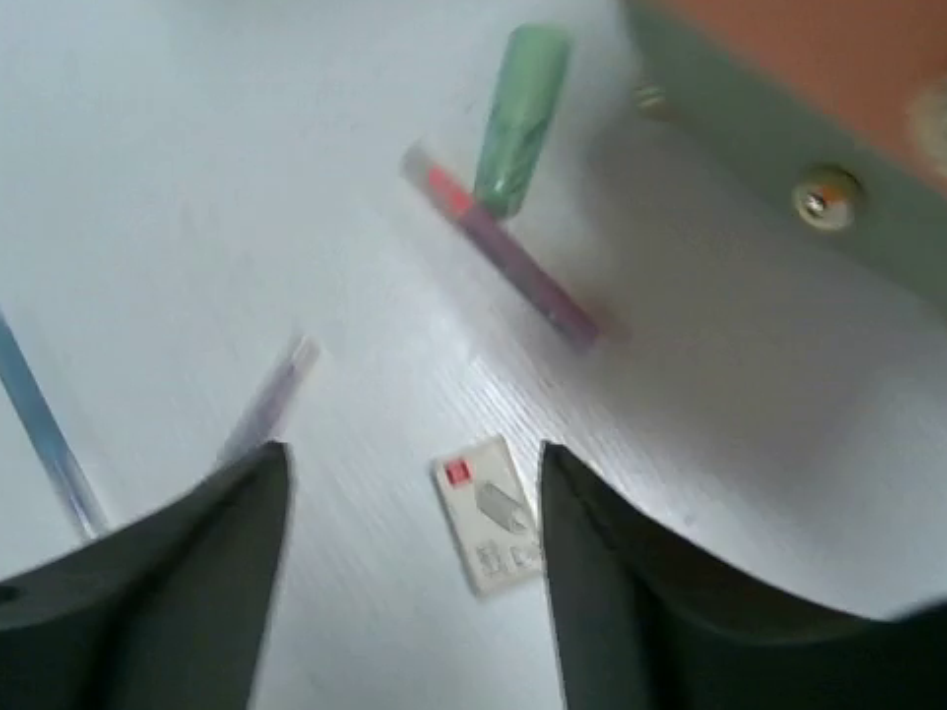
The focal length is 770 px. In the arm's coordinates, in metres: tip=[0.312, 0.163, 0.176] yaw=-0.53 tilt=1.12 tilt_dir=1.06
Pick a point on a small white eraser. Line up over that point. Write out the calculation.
Small white eraser: pixel (477, 482)
Going straight down, the gripper lands at: (447, 513)
Gap right in the image ~ 0.012 m
Gap up in the image ~ 0.013 m
Image right, in the arm's axes = (cos(yaw), sin(yaw)) = (cos(-0.53), sin(-0.53)) = (0.863, -0.506)
Image up, in the arm's axes = (-sin(yaw), cos(yaw)) = (0.506, 0.863)
Move = gap right * image right + gap up * image up = 0.012 * (0.863, -0.506) + 0.013 * (0.506, 0.863) = (0.017, 0.005) m
Target = tip + move = (0.312, 0.163) + (0.017, 0.005) = (0.329, 0.168) m
Length of the move = sqrt(0.017**2 + 0.005**2) = 0.018 m
Lined up to begin with (within 0.02 m)? 0.018 < 0.02, so yes
